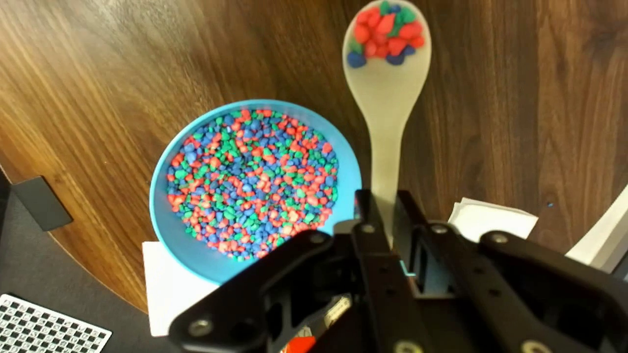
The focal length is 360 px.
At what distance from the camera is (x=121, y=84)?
0.985ft

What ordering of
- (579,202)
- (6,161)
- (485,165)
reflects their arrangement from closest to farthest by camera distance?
1. (6,161)
2. (485,165)
3. (579,202)

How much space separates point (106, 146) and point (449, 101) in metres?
0.34

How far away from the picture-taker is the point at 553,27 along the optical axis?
0.38 meters

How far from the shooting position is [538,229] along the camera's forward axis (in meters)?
0.50

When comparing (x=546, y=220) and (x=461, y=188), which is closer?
(x=461, y=188)

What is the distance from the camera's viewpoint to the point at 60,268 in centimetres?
101.9

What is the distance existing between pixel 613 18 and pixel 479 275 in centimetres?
46.3

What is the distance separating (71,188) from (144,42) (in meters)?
0.15

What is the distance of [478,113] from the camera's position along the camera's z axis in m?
0.40

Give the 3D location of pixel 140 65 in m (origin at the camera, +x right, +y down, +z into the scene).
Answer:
(-0.146, -0.093, 0.298)

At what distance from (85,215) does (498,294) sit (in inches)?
14.12

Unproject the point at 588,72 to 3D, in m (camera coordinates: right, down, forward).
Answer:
(0.316, -0.123, 0.419)

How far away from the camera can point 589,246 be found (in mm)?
869

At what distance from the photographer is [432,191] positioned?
427 millimetres

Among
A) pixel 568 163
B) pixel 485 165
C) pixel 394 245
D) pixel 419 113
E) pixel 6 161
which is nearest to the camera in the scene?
pixel 394 245

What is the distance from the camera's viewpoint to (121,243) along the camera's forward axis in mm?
355

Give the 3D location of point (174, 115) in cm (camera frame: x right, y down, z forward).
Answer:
(-12.6, -5.5, 32.0)

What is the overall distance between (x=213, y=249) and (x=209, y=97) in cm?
14.0

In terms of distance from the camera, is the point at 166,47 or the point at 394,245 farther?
the point at 166,47

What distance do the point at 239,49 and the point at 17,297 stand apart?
1.14m

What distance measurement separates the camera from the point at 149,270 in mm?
373
